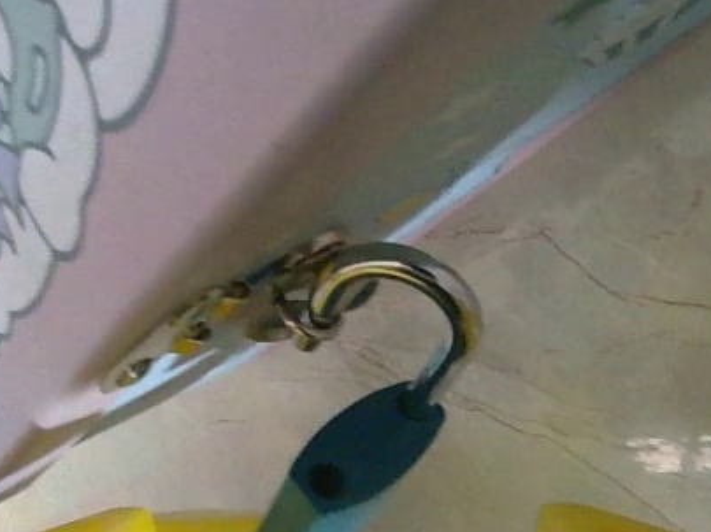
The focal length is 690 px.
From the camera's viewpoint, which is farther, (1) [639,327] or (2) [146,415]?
(2) [146,415]

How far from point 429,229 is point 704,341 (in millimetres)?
47

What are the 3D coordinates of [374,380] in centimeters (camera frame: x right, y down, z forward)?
(0.4, 2.4, 14.5)

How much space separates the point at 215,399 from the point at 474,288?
94mm

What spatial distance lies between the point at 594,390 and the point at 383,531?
0.067 metres

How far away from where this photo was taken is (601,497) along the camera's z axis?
118 millimetres

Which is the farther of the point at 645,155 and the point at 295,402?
the point at 295,402

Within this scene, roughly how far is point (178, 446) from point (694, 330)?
0.156 metres

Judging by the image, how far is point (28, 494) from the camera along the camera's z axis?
31.4 cm

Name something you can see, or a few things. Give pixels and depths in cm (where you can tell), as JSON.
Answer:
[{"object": "pale tin box", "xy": [218, 51]}, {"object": "padlock", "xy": [355, 459], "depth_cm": 9.0}]

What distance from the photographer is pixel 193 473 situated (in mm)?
206

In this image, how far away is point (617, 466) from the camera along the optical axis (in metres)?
0.115

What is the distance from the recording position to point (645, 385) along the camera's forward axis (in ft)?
0.353

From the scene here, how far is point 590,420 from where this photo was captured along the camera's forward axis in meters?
0.115

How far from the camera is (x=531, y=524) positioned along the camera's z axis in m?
0.129

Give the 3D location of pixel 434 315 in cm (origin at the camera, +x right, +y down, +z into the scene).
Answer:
(1.5, 0.9, 13.1)

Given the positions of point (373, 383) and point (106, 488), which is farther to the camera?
point (106, 488)

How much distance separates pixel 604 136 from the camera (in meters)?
0.102
